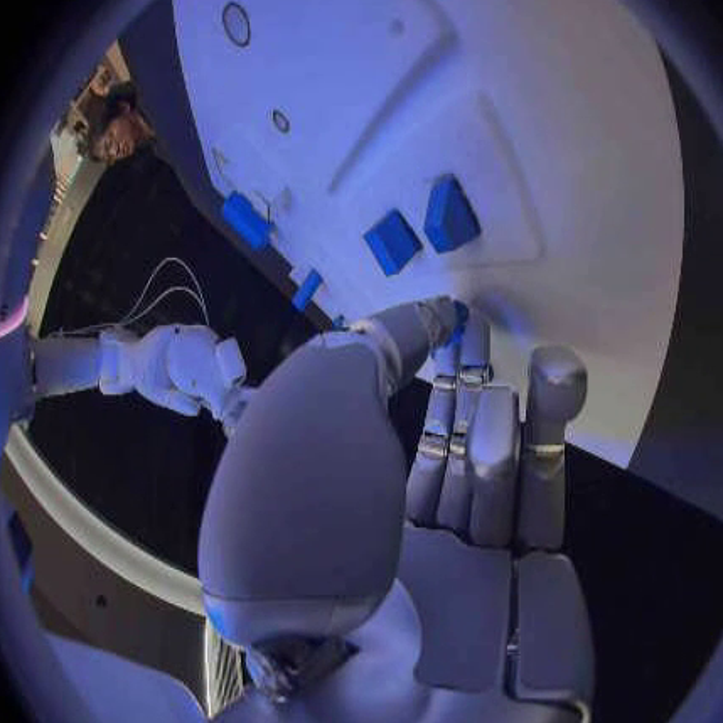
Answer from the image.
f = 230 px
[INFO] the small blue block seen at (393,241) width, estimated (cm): 2.0
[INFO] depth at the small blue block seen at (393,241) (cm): 9.6
